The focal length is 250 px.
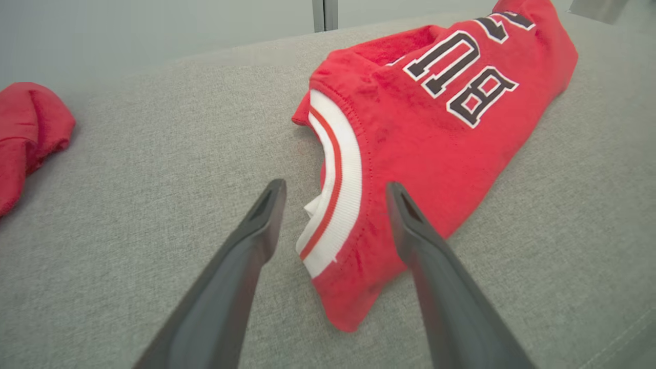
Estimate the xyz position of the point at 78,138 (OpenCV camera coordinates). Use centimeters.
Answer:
(-22.8, -3.5, 21.8)

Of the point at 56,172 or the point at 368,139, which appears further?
the point at 56,172

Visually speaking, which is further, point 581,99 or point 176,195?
point 581,99

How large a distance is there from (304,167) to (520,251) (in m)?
0.149

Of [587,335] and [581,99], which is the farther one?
[581,99]

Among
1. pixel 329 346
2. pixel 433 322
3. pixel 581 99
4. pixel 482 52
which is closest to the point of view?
pixel 433 322

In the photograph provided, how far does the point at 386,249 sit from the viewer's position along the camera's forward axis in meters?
0.115

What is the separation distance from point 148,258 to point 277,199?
10.8cm

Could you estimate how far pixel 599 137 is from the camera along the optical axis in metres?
0.206

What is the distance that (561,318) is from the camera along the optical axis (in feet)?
0.436

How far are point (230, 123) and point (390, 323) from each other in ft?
0.635

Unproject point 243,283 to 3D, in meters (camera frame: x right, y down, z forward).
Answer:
(-0.023, 0.030, 0.069)

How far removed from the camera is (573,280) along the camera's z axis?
0.470 ft

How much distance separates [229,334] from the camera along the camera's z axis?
6.1 cm

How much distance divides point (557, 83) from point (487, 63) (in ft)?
0.354

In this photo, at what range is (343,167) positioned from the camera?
0.124 m

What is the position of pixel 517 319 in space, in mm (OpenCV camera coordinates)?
(104, 78, 131)

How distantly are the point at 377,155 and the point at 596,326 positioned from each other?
0.528 ft

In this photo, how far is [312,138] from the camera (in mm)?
203

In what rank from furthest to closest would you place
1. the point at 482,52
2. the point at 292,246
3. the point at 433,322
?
the point at 482,52, the point at 292,246, the point at 433,322

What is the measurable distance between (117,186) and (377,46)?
0.754ft

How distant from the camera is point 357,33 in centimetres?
37.0

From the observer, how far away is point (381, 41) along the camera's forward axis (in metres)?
0.211
